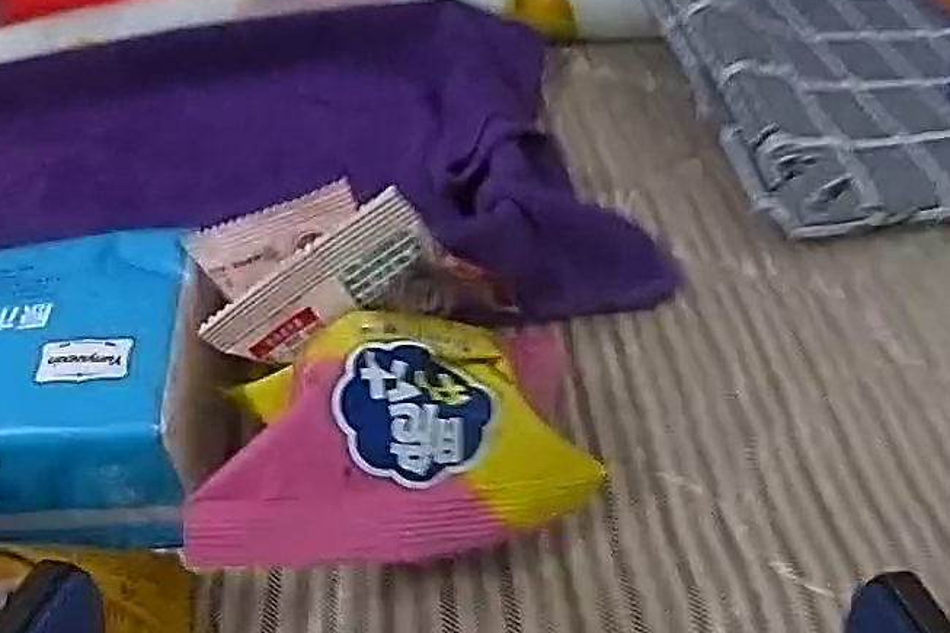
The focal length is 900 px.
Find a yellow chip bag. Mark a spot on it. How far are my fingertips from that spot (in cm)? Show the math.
Where the fingertips would meet: at (481, 566), depth ~ 12.9 cm
Yellow chip bag: at (402, 443), depth ~ 20.4 cm
Ahead = object depth - fingertip depth = 20.4 - 12.9 = 7.5 cm
Right of the fingertips ~ -1.7 cm
Down from the fingertips ~ -0.8 cm
Total distance = sqrt(ahead**2 + right**2 + down**2) = sqrt(7.5**2 + (-1.7)**2 + (-0.8)**2) = 7.7 cm
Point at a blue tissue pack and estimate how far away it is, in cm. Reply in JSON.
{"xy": [15, 396], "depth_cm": 21.1}
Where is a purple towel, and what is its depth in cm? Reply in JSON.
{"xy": [201, 127], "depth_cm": 41.4}
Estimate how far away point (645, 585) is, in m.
0.231
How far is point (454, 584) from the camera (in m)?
0.234
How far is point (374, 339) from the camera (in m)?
0.212
